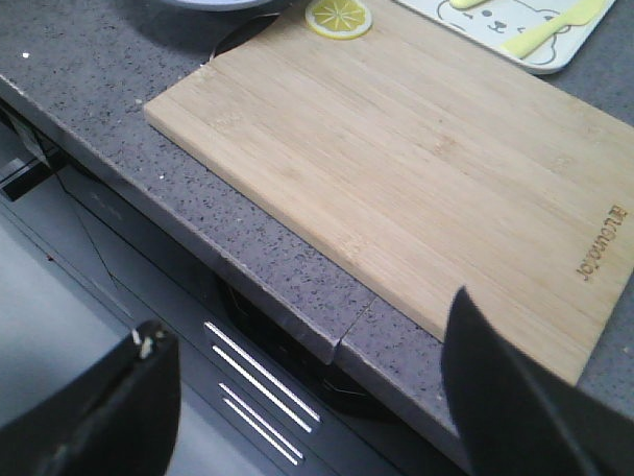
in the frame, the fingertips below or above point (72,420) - Above
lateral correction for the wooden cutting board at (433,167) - Right
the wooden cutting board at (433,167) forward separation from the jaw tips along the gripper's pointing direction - 251 mm
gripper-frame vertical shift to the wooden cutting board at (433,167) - 25 mm down
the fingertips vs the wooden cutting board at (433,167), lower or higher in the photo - Lower
